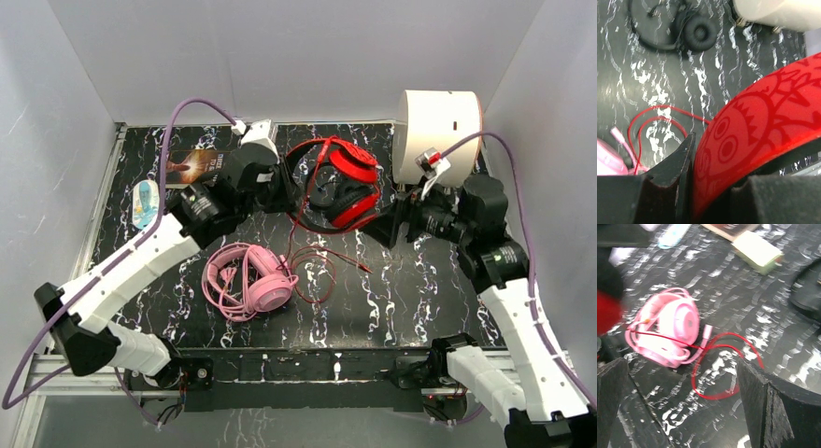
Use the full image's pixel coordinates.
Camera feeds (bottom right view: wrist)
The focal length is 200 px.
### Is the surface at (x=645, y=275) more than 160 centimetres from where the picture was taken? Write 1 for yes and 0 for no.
0

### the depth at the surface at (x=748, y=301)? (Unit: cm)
47.4 centimetres

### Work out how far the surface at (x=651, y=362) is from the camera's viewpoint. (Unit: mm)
502 millimetres

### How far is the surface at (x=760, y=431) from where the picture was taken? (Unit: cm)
10.3 centimetres

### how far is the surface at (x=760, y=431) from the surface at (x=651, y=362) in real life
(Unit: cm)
43.6 centimetres

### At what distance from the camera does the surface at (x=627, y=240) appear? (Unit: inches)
7.6 inches

